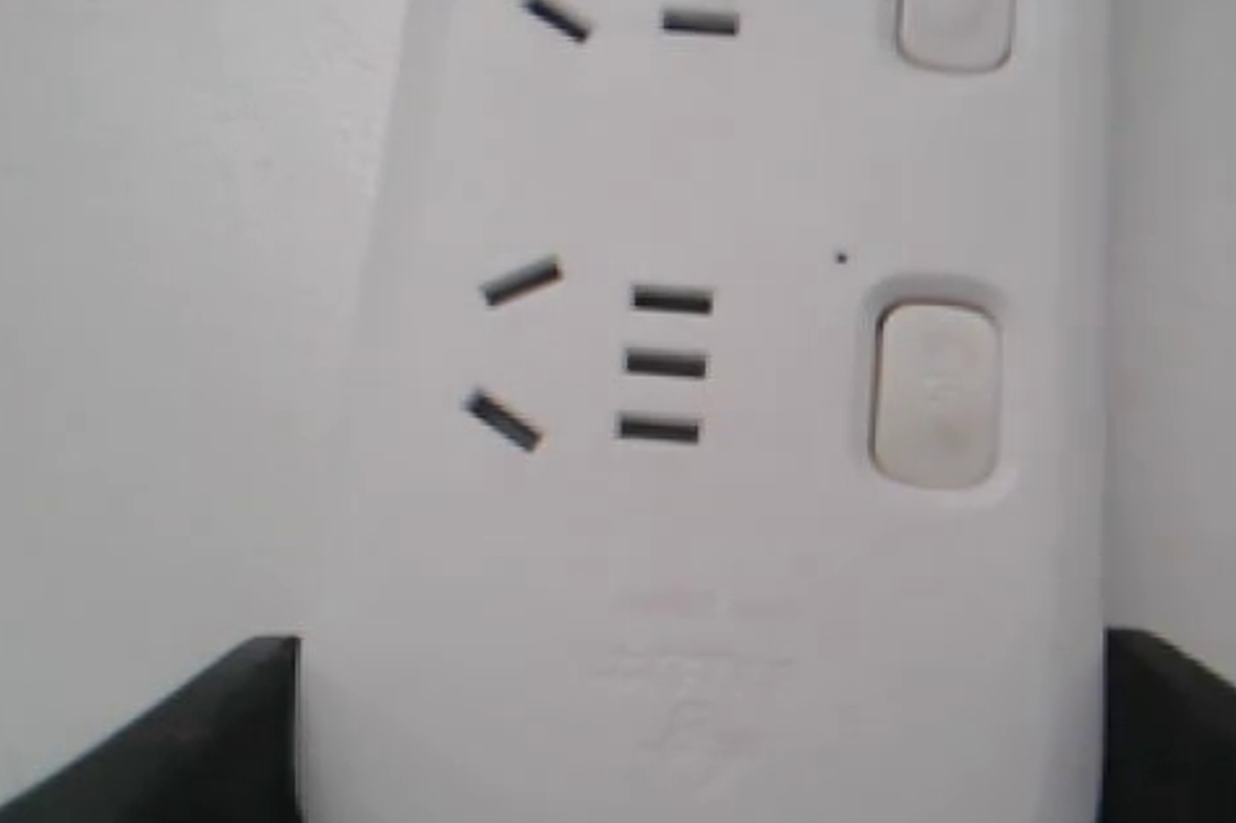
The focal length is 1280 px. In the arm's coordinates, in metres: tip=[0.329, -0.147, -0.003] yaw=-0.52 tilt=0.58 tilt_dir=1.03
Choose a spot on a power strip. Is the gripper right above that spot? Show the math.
Power strip: pixel (706, 630)
Going straight down, the gripper lands at: (705, 778)
Gap right in the picture ≈ 0.000 m
Gap up in the picture ≈ 0.013 m
Picture right, in the arm's axes = (cos(yaw), sin(yaw)) = (cos(-0.52), sin(-0.52)) = (0.868, -0.497)
Picture up, in the arm's axes = (-sin(yaw), cos(yaw)) = (0.497, 0.868)
Move = gap right · picture right + gap up · picture up = 0.000 · (0.868, -0.497) + 0.013 · (0.497, 0.868) = (0.006, 0.011) m
New position = tip + move = (0.329, -0.147) + (0.006, 0.011) = (0.335, -0.136) m
Distance to move = √(0.006² + 0.011²) = 0.013 m
Lined up (within 0.02 m)? 0.013 < 0.02, so yes
